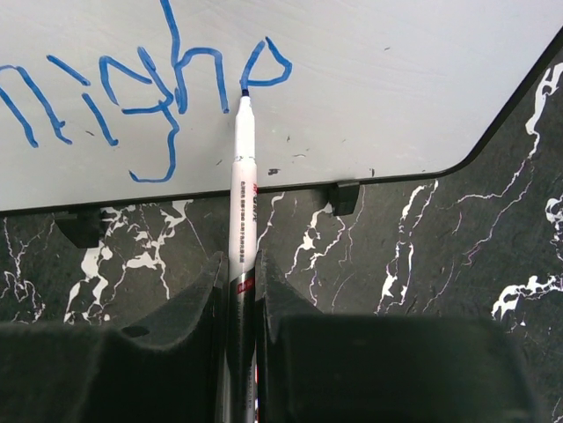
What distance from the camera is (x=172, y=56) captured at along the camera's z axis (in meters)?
0.139

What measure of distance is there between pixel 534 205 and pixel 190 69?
25.7 centimetres

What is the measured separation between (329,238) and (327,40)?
0.143 metres

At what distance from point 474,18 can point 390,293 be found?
0.591 feet

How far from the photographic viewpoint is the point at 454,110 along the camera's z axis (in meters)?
0.184

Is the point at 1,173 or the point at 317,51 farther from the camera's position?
the point at 1,173

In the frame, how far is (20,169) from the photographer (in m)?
0.178

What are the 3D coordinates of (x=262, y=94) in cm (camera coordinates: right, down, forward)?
(-0.8, -4.9, 16.2)

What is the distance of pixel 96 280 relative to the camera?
0.242m

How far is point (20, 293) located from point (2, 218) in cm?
5.5

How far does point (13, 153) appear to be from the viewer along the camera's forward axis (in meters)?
0.168

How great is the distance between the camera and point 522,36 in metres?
0.150

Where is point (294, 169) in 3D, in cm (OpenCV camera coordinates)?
(0.7, -2.3, 21.2)

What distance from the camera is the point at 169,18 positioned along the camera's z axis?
0.412 ft

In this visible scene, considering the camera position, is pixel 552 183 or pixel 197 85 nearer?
pixel 197 85

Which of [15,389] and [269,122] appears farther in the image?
[269,122]

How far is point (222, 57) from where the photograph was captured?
0.142m
